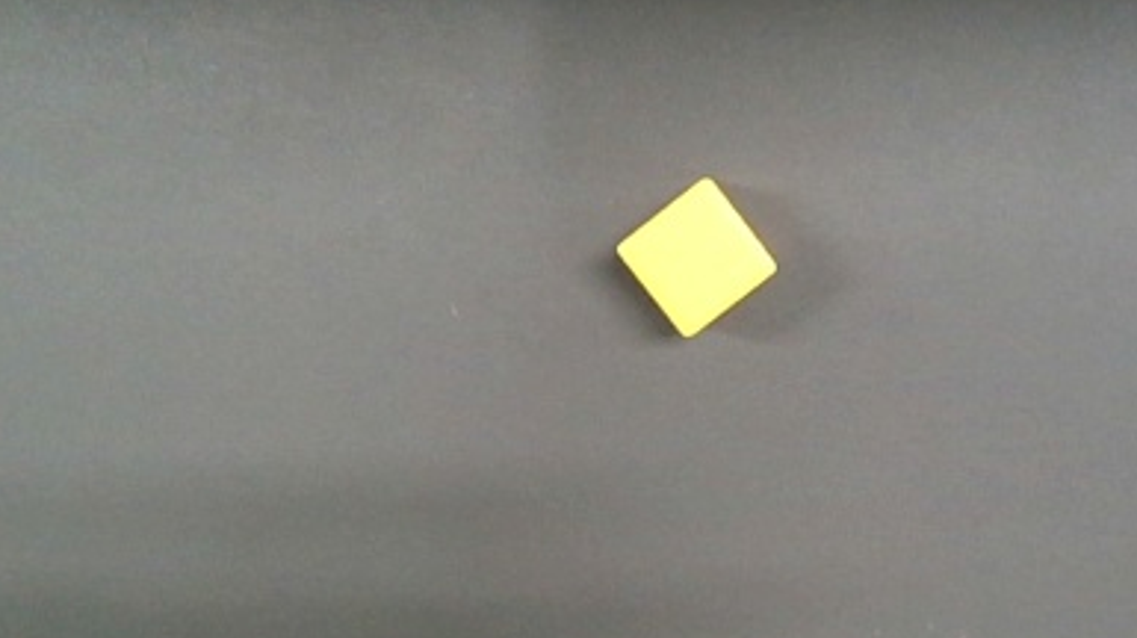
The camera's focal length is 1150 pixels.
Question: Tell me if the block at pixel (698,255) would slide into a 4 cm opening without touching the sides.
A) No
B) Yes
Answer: A

